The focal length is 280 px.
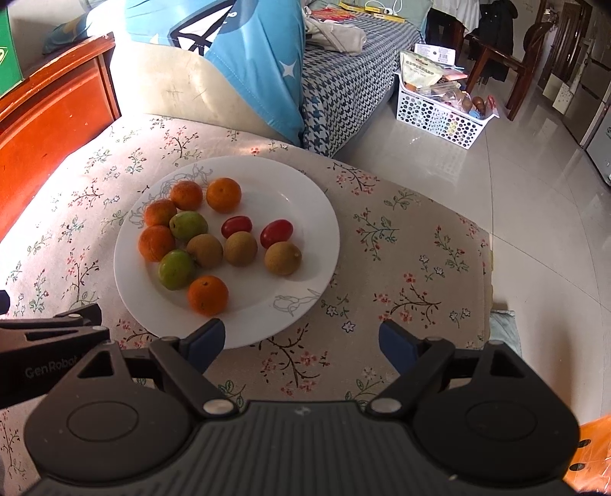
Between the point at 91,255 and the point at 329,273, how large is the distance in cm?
23.6

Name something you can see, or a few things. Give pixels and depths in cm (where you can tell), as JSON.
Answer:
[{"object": "white plate", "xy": [305, 213], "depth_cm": 26.0}, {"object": "red-brown wooden cabinet", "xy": [46, 126]}]

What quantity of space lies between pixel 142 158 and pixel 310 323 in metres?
0.29

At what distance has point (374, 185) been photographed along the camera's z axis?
29.8 cm

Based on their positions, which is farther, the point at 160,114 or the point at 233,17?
the point at 160,114

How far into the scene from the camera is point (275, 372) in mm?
195

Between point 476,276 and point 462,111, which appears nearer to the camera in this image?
point 476,276

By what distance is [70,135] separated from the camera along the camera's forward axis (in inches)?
11.93

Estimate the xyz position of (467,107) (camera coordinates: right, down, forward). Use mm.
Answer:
(657, -588, 871)

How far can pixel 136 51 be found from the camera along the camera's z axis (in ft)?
0.91

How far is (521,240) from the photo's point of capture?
73.8 centimetres

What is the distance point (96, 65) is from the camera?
28.1cm

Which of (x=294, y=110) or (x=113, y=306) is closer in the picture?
(x=113, y=306)

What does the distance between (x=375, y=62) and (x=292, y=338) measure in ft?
2.50

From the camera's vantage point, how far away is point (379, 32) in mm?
781

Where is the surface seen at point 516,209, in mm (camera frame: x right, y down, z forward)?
(798, -173, 821)

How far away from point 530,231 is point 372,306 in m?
0.94

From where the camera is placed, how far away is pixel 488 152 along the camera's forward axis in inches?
39.96
